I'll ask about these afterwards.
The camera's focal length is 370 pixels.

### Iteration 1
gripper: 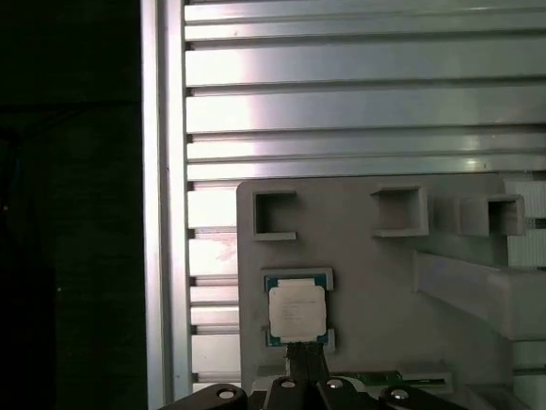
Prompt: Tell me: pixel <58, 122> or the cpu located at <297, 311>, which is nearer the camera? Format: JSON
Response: {"value": "cpu located at <297, 311>"}

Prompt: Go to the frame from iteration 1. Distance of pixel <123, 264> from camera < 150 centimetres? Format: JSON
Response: {"value": true}

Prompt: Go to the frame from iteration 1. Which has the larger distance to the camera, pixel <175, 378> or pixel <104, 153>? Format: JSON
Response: {"value": "pixel <104, 153>"}


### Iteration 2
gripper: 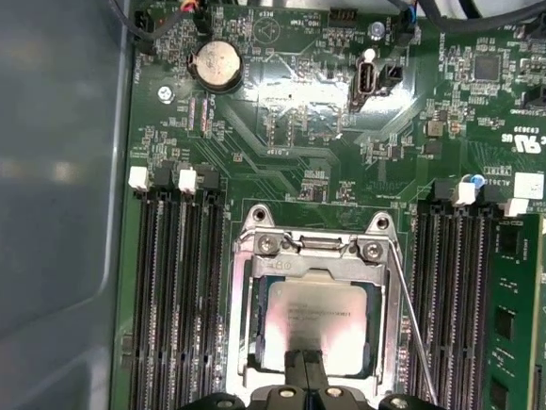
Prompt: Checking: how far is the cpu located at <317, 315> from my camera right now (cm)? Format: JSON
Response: {"value_cm": 16.1}

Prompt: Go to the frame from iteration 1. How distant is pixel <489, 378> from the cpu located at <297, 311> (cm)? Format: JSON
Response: {"value_cm": 16.6}

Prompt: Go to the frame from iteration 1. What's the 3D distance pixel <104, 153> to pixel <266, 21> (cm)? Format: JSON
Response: {"value_cm": 100.8}

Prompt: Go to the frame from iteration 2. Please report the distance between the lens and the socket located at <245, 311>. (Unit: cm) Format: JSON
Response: {"value_cm": 16.8}

